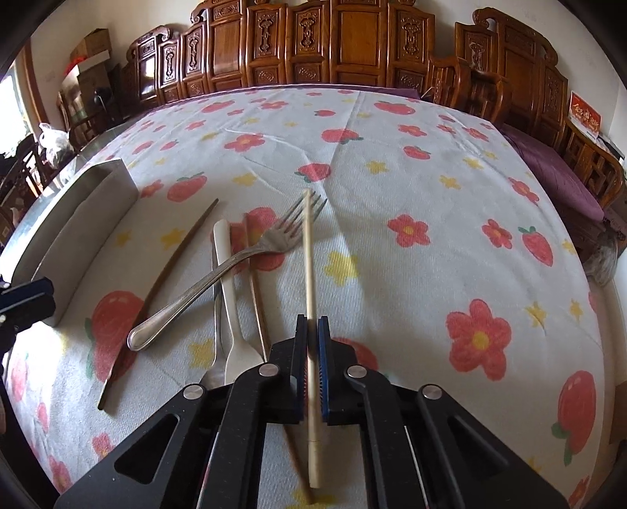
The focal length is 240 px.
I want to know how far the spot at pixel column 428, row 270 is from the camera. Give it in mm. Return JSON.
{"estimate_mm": 158}
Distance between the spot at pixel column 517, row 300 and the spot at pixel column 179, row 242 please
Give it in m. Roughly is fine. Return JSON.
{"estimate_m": 0.28}
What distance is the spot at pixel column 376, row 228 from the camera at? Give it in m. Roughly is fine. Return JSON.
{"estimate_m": 0.18}
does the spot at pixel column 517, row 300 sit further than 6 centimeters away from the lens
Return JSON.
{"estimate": true}
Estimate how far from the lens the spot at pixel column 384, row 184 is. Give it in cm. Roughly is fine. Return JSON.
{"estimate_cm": 22}
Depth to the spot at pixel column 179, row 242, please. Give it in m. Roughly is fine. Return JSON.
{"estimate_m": 0.19}
